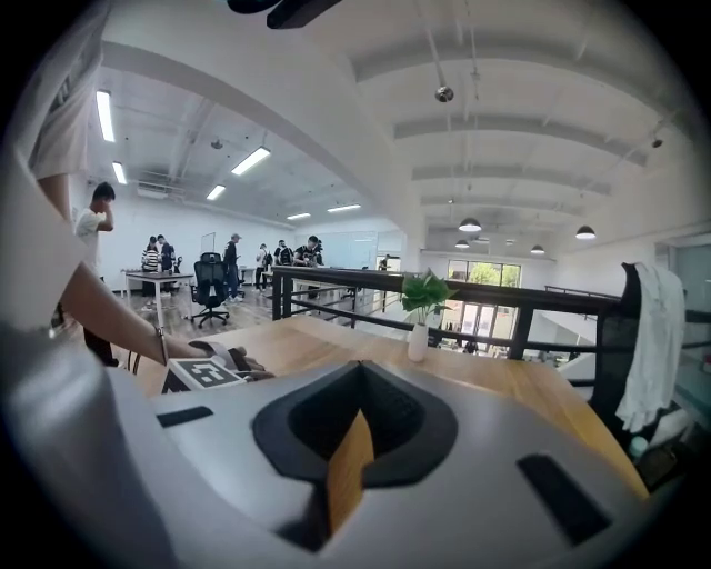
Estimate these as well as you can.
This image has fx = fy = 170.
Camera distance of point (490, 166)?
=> 2.70 m.
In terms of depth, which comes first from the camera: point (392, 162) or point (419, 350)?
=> Point (419, 350).
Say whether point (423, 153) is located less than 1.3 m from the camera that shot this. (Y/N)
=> N.
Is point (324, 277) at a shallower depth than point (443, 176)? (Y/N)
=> Y.
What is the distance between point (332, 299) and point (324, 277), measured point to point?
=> 1.39 m.
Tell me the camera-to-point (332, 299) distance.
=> 2.30 m.
